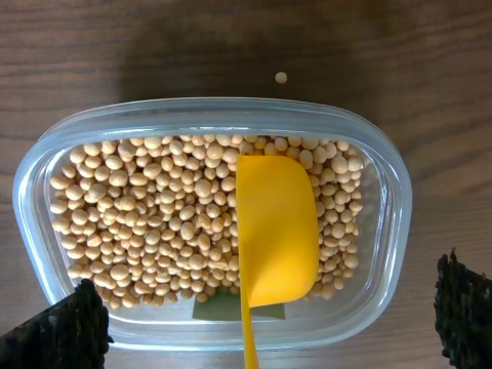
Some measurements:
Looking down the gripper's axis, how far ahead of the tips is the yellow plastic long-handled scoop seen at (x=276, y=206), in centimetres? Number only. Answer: 4.6
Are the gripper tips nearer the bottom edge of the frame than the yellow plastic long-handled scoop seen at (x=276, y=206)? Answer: yes
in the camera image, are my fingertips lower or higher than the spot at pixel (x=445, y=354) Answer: higher
